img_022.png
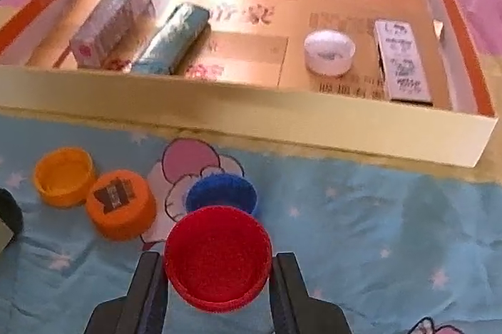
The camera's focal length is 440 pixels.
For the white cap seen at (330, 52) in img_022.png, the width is 2.9 cm.
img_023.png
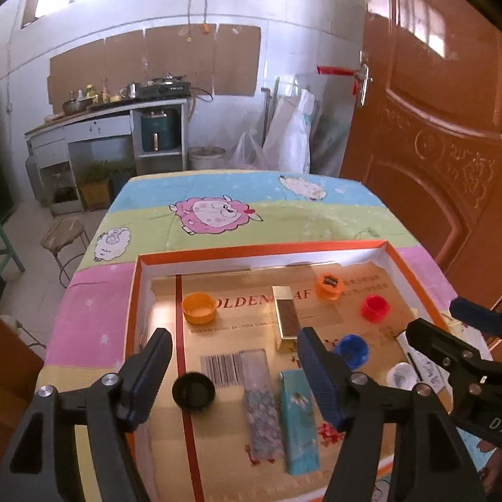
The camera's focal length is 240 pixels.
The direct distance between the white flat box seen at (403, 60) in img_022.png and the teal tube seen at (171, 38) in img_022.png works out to 14.1 cm.
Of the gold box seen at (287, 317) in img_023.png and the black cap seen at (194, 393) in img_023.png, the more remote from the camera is the gold box.
